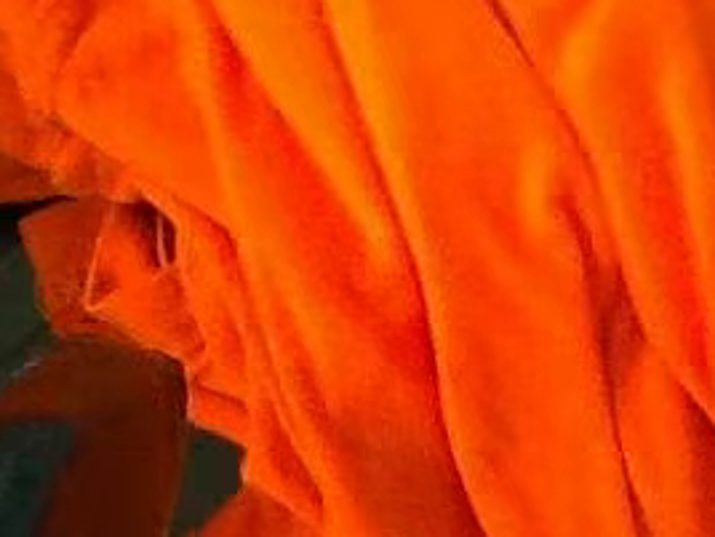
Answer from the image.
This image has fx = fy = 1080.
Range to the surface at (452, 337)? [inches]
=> roughly 5.3 in
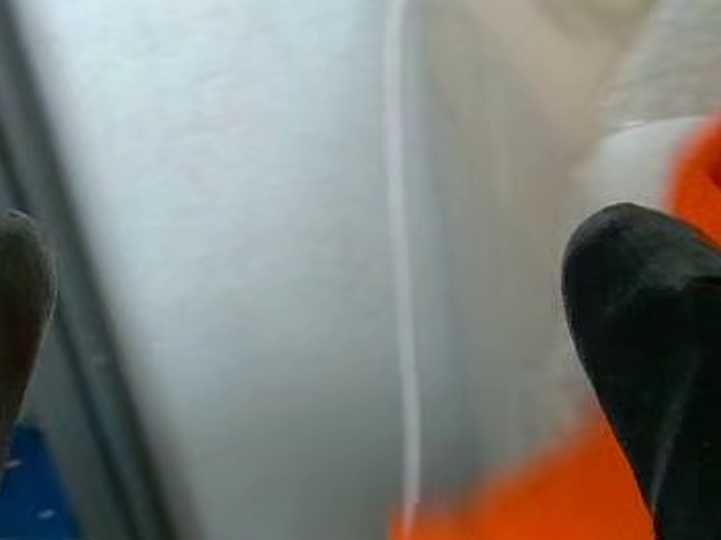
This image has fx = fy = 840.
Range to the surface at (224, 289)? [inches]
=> roughly 28.2 in
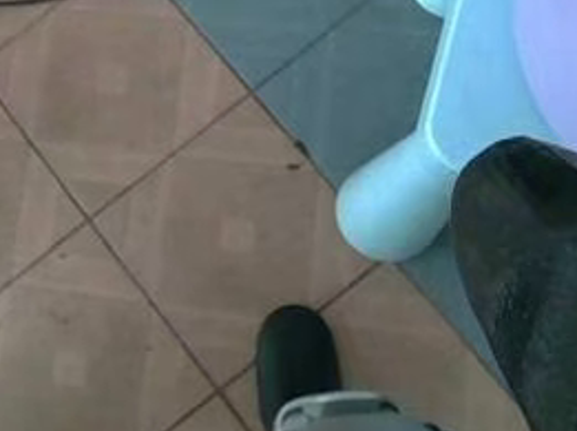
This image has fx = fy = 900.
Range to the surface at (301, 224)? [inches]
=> roughly 31.5 in
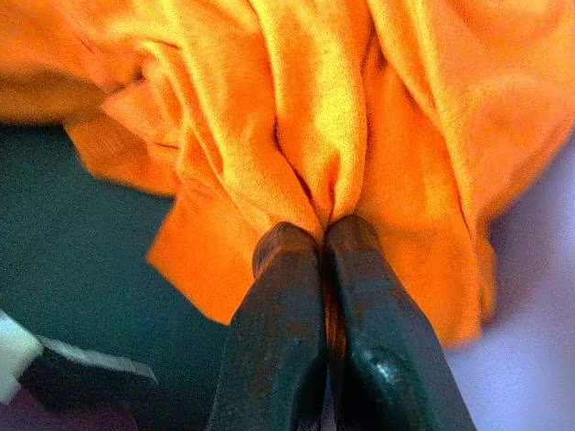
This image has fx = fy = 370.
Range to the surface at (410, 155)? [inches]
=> roughly 3.8 in
